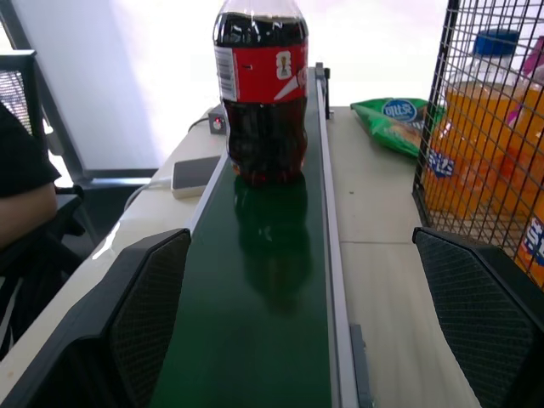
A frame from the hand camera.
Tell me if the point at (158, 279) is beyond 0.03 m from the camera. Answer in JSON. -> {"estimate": true}
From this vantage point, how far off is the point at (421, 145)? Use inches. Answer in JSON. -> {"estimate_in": 13.4}
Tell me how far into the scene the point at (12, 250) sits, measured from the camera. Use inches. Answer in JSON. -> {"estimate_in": 21.4}
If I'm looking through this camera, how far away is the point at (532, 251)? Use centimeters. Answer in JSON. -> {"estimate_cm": 20.7}
